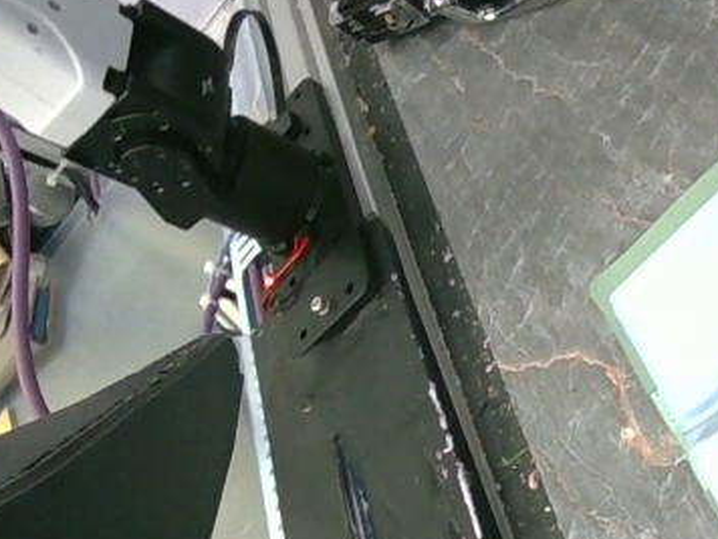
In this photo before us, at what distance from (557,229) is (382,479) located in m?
0.142

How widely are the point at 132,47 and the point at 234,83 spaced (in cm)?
24.5

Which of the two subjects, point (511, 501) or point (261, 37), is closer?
point (511, 501)

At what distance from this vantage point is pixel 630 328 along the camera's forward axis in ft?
1.059

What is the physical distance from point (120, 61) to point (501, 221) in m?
0.196

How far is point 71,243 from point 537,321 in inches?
22.79

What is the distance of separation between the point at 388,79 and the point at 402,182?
81mm

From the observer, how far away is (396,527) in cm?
39.3

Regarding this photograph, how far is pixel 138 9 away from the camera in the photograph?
45.8 centimetres

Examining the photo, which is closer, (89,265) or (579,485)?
(579,485)

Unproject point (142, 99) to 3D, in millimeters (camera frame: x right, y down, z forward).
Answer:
(-102, -82, 437)

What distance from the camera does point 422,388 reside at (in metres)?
0.412

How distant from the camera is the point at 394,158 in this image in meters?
0.505

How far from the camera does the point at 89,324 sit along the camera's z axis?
2.434 feet

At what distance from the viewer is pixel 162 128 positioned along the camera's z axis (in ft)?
1.467

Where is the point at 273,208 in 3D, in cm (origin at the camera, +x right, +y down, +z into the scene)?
(-4.6, -3.4, 50.2)

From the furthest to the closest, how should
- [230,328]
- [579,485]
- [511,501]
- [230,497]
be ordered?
[230,328]
[230,497]
[511,501]
[579,485]

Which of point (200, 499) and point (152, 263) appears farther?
point (152, 263)

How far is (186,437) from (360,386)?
32.0 centimetres

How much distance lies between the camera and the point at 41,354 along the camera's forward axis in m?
0.801

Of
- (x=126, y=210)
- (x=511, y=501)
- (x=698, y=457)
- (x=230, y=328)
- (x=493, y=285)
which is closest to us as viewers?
(x=698, y=457)

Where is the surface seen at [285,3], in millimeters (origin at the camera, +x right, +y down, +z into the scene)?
(-54, -204, 681)

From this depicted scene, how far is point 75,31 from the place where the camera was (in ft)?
1.383
